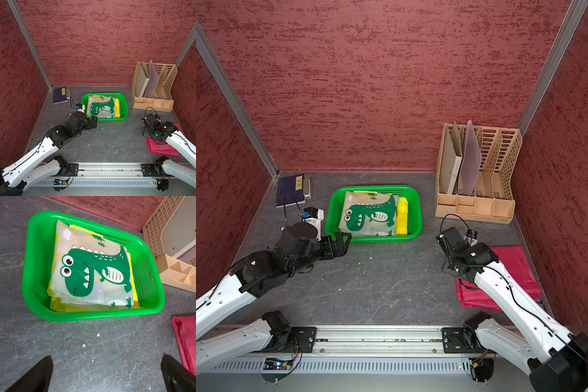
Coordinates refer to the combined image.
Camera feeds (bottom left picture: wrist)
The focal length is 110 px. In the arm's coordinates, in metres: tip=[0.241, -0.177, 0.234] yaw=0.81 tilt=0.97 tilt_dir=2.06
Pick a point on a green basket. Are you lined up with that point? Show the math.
Green basket: at (26, 275)
Spot straight below the gripper: (69, 354)
Offset right in the picture ≈ -0.107 m
Offset up in the picture ≈ 0.130 m
Picture right, in the arm's axes = (cos(yaw), sin(yaw)) = (cos(0.81), sin(0.81)) = (0.689, 0.724)
Picture up, in the arm's axes = (-sin(yaw), cos(yaw)) = (-0.724, 0.689)
Move = offset right × picture right + offset up × picture up = -0.107 × (0.689, 0.724) + 0.130 × (-0.724, 0.689) = (-0.168, 0.012) m
New position = tip + move = (0.241, -0.177) + (-0.168, 0.012) = (0.073, -0.165) m
Length of the move = √((-0.168)² + 0.012²) = 0.168 m
Lined up (within 0.02 m)? 0.168 ≥ 0.02, so no
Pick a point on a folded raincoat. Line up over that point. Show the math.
Folded raincoat: at (91, 271)
Spot straight below the gripper: (69, 354)
Offset right in the picture ≈ 0.022 m
Offset up in the picture ≈ 0.186 m
Picture right, in the arm's axes = (cos(yaw), sin(yaw)) = (cos(0.81), sin(0.81)) = (0.689, 0.724)
Picture up, in the arm's axes = (-sin(yaw), cos(yaw)) = (-0.724, 0.689)
Move = offset right × picture right + offset up × picture up = 0.022 × (0.689, 0.724) + 0.186 × (-0.724, 0.689) = (-0.120, 0.144) m
New position = tip + move = (0.241, -0.177) + (-0.120, 0.144) = (0.121, -0.033) m
Length of the move = √((-0.120)² + 0.144²) = 0.187 m
Already lined up (within 0.02 m)? 0.187 ≥ 0.02, so no
